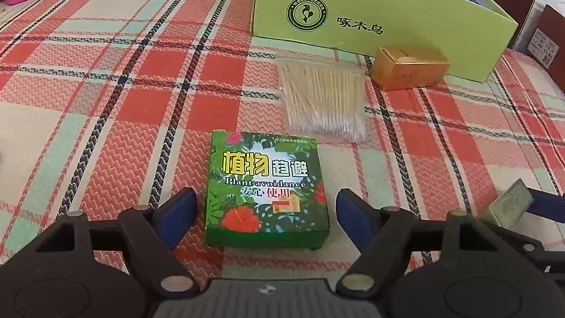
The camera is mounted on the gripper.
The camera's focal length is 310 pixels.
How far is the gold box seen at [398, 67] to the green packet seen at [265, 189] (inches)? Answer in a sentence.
The actual distance between the gold box seen at [398, 67] and the green packet seen at [265, 189] is close to 6.3 inches.

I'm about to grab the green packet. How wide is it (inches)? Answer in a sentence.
To grasp the green packet, the gripper must open about 2.2 inches.

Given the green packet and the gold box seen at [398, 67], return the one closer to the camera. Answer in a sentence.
Of the gold box seen at [398, 67] and the green packet, the one nearer the lens is the green packet.

